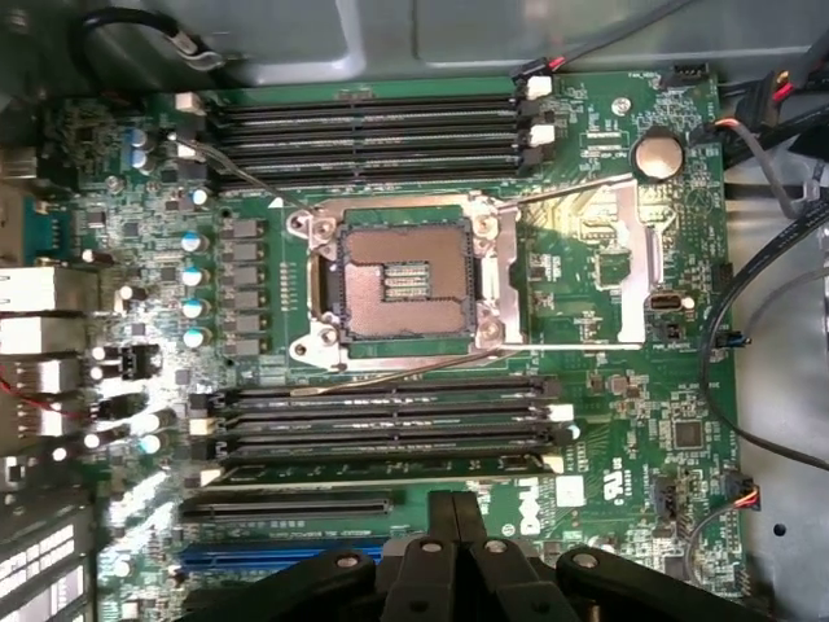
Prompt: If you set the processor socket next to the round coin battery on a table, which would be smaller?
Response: the round coin battery

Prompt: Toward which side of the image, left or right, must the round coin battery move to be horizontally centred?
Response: left

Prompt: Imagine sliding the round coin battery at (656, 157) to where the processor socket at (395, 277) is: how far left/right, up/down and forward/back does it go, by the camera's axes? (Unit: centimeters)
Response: 11.4 centimeters to the left / 5.3 centimeters down / 0.3 centimeters forward

